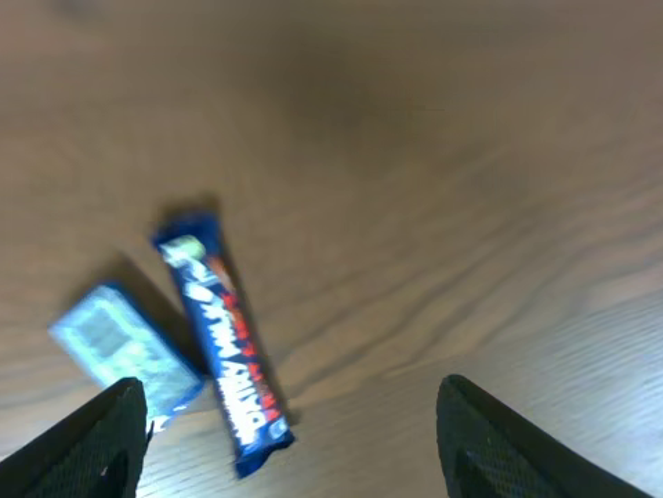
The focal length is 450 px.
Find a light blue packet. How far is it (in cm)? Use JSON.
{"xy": [118, 345], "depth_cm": 24.4}
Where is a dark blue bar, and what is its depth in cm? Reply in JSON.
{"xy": [221, 339], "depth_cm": 25.3}
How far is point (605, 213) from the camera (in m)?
0.326
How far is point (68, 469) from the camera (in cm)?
6.6
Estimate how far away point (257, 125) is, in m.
0.284
